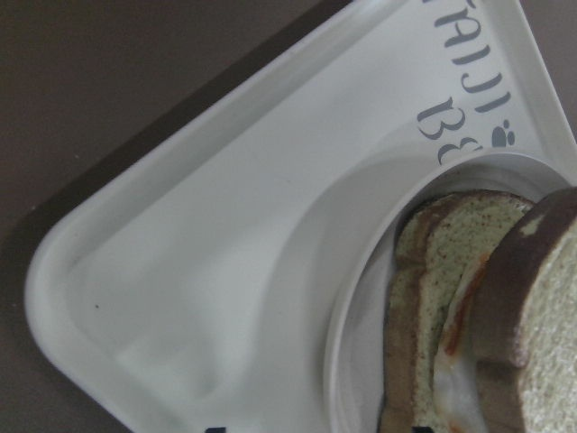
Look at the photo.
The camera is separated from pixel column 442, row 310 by 191 millimetres.
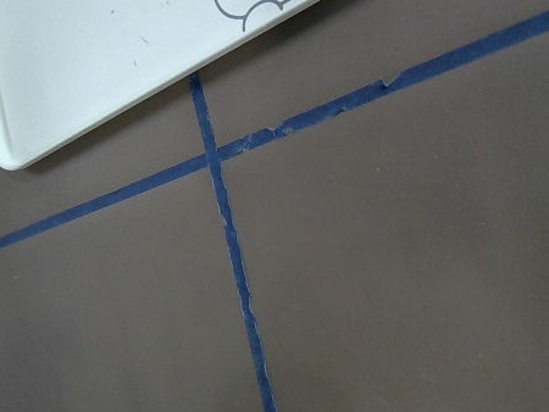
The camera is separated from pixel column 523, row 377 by 291 millimetres.
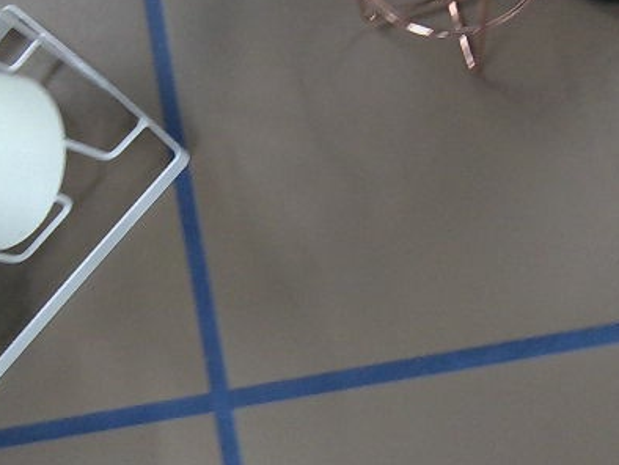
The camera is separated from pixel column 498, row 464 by 341 millimetres.
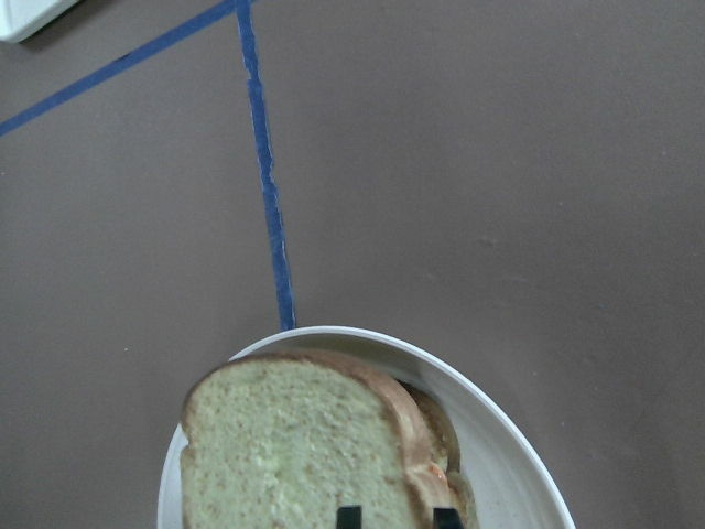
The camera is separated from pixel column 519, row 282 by 218 millimetres.
